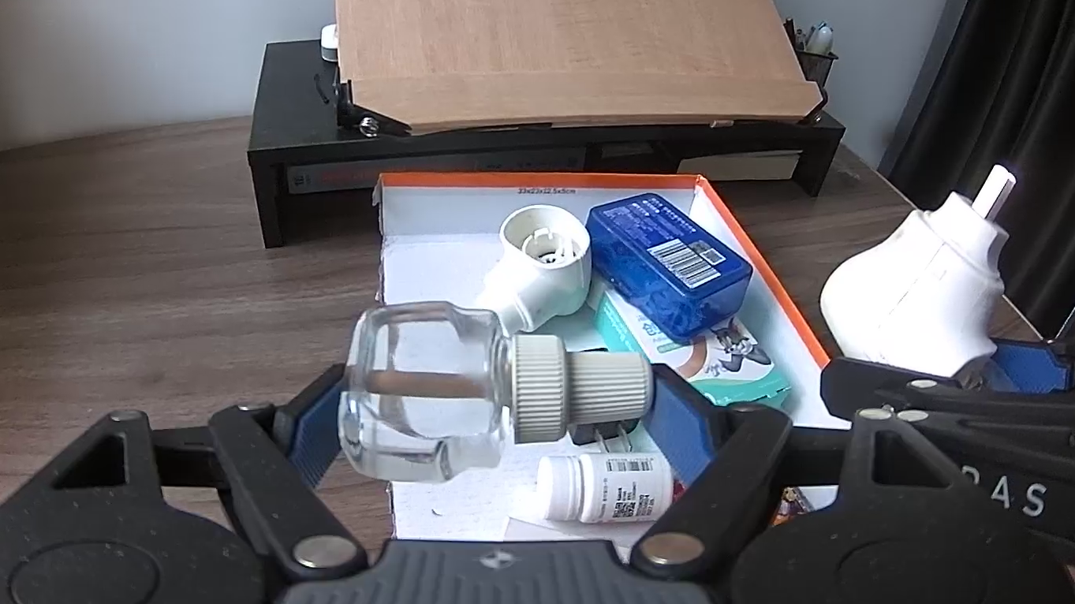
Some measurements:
Okay, and how long is the blue case located at (667,263)? -> 3.9 inches.
